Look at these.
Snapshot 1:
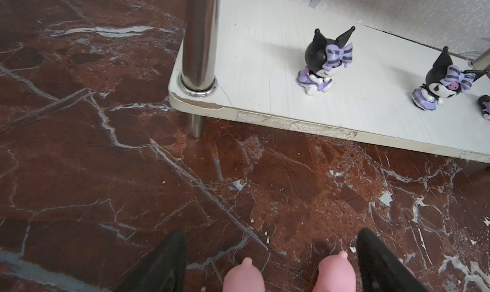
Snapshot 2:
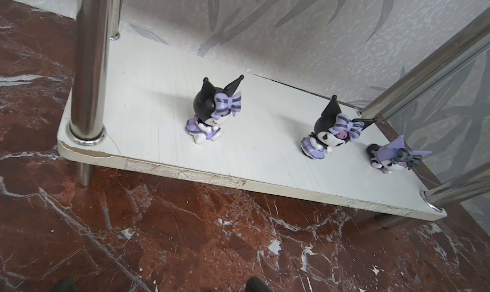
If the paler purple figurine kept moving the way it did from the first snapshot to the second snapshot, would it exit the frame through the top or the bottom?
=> the bottom
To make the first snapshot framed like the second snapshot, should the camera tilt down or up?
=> up
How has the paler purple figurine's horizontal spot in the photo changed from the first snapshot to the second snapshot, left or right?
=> left
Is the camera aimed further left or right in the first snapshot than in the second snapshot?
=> left
